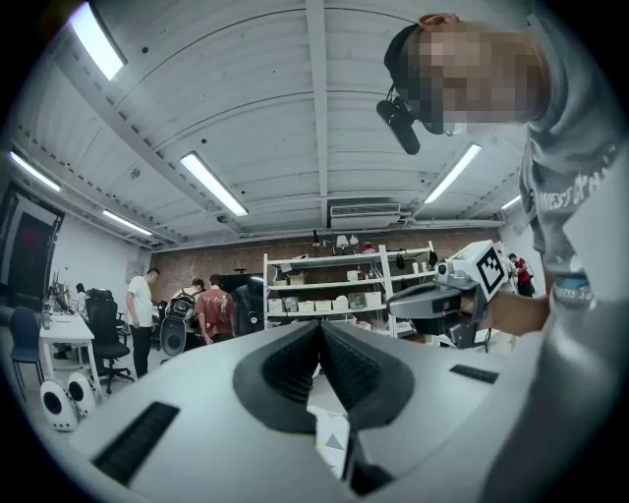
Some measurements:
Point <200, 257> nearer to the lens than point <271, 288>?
No.

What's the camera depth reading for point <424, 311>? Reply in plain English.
Measured from the camera, point <424, 311> is 0.18 m away.

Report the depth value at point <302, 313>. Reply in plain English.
Point <302, 313> appears at a camera distance of 2.20 m.

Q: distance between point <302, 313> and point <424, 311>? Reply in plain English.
Measured in 3D, the distance from point <302, 313> to point <424, 311> is 2.24 m.

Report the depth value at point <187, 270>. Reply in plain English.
From the viewpoint of this photo, point <187, 270> is 3.12 m away.

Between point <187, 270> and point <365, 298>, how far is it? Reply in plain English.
Going straight from point <365, 298> to point <187, 270> covers 4.22 m.

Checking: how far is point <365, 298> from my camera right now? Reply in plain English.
The distance between the lens and point <365, 298> is 2.22 m.

